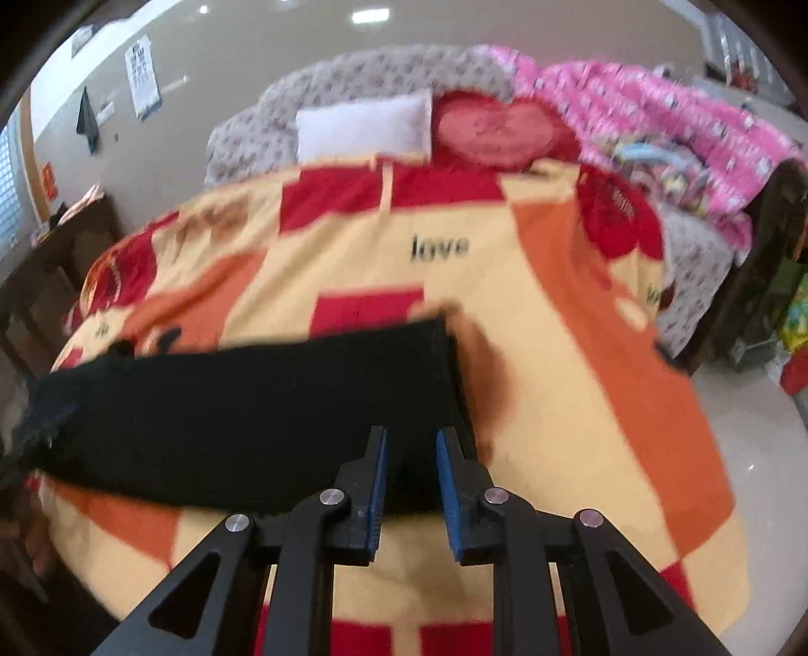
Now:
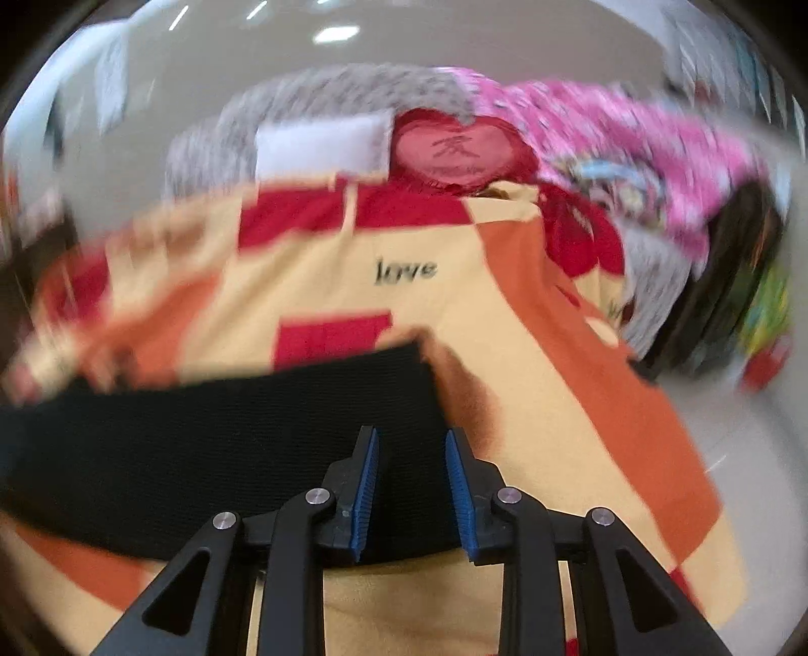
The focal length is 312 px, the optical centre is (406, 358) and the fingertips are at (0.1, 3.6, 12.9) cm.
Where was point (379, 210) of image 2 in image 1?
[416, 189]
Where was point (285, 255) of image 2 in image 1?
[324, 233]
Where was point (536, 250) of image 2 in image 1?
[569, 230]
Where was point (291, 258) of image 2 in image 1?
[329, 236]
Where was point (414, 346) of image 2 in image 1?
[442, 321]
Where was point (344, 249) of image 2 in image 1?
[380, 226]
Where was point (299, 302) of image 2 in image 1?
[336, 277]
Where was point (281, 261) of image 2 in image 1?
[320, 239]
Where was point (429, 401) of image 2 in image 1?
[448, 376]
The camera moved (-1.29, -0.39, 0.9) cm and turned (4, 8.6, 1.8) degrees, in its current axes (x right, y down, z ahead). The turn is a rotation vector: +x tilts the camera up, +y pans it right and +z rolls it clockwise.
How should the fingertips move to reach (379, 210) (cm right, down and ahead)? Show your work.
Match in image 1: (416, 189)
Lens distortion: too large to triangulate
Depth by eye ~ 29.8 cm
Right of the camera ~ -2.8 cm
Down from the camera ~ -15.4 cm
From the fingertips = (right, down, depth) - fingertips = (-2.8, -15.4, 29.8) - (0.1, 3.6, 12.9) = (-2.9, -19.0, 16.9) cm
Would closing now pinch that exact spot? no
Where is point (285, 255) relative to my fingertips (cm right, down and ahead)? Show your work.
Match in image 1: (324, 233)
Lens distortion: too large to triangulate
Depth by eye ~ 25.7 cm
Right of the camera ~ -11.0 cm
Down from the camera ~ -9.3 cm
From the fingertips = (right, down, depth) - fingertips = (-11.0, -9.3, 25.7) - (0.1, 3.6, 12.9) = (-11.1, -12.9, 12.8) cm
Would closing now pinch that exact spot? no
